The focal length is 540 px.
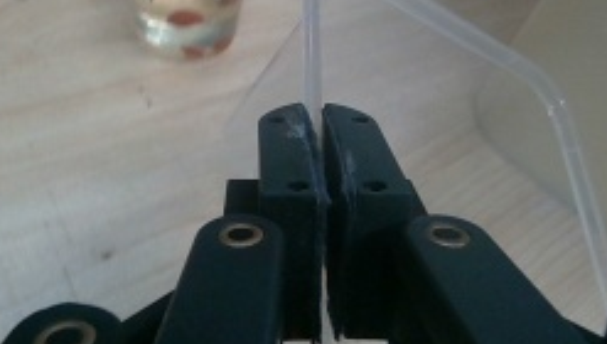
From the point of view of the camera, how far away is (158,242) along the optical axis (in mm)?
201

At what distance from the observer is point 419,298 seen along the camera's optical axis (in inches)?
2.79

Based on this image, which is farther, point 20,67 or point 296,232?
point 20,67

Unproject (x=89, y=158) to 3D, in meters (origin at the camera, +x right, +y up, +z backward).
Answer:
(-0.087, 0.006, -0.211)

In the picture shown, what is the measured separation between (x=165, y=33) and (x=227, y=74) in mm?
34

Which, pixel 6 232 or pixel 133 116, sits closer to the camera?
pixel 6 232

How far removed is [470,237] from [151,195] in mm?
157

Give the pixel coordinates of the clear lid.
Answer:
(431,72)

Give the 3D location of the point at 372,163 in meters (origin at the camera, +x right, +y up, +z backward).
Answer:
(0.011, 0.002, -0.090)

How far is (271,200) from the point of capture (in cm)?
8.2

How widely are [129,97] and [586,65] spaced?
0.18 meters

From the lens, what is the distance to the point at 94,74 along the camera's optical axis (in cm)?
23.1

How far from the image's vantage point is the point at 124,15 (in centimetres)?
25.0

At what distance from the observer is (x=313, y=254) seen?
84 millimetres

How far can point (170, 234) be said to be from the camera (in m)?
0.20

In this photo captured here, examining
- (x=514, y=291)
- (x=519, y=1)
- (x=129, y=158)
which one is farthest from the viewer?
(x=519, y=1)

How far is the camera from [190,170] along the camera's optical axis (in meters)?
0.22

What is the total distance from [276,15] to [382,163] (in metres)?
0.20
